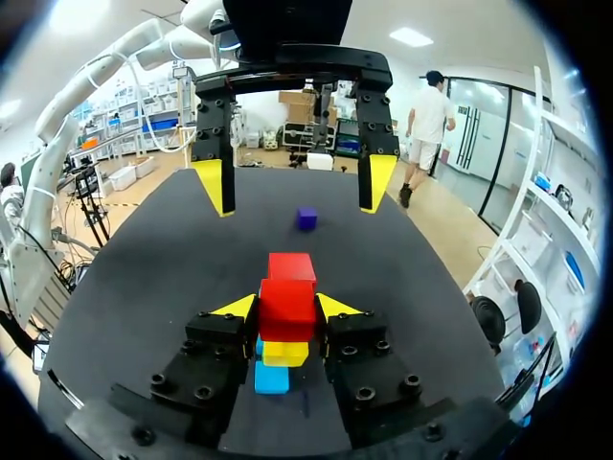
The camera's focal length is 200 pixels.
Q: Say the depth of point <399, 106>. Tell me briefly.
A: The scene depth at point <399, 106> is 360 cm.
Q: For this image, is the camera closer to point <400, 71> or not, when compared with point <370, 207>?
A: no
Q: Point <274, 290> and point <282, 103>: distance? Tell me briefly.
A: Between point <274, 290> and point <282, 103>, the distance is 428 cm.
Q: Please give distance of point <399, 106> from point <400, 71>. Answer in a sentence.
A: The vector from point <399, 106> to point <400, 71> has a length of 90 cm.
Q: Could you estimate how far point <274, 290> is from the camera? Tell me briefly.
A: In camera coordinates, point <274, 290> has a depth of 11 cm.
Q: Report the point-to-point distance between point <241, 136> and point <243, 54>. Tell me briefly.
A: distance from point <241, 136> to point <243, 54> is roughly 405 cm
